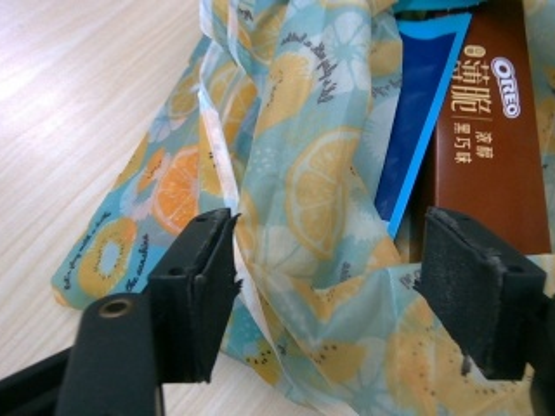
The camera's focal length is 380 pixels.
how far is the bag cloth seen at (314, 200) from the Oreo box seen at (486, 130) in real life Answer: 11.9 centimeters.
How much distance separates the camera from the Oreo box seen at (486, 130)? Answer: 19.3 centimeters.
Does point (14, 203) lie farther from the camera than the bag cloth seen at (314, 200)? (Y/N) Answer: Y.
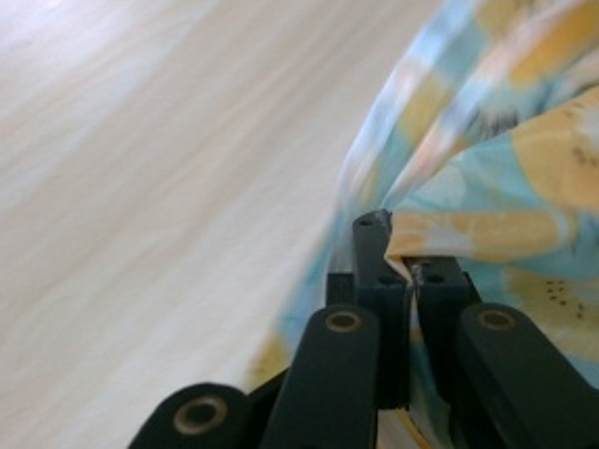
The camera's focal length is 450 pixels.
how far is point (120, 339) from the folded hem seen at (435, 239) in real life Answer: 15.0 centimeters.
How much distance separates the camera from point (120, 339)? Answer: 19.9 centimeters.
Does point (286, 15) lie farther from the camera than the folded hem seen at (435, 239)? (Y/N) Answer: Y.
